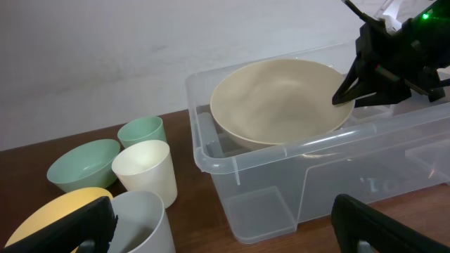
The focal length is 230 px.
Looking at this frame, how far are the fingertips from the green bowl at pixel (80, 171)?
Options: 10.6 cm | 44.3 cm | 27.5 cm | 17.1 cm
44.3 cm

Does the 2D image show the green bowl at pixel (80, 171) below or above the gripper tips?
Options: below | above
above

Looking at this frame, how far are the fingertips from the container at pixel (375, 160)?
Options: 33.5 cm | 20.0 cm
20.0 cm

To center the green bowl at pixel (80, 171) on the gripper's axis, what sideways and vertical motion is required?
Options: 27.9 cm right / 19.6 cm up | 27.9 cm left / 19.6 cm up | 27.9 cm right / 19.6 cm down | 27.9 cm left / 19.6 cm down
27.9 cm left / 19.6 cm down

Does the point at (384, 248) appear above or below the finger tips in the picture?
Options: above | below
below

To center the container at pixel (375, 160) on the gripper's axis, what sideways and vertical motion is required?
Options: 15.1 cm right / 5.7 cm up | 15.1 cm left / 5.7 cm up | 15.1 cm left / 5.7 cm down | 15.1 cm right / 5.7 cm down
15.1 cm right / 5.7 cm down

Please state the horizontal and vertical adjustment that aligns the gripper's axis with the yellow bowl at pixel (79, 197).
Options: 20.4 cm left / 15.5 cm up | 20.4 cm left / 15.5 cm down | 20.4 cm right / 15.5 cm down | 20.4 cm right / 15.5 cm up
20.4 cm left / 15.5 cm down

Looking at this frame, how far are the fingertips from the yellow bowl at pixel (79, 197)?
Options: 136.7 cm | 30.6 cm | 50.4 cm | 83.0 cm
30.6 cm

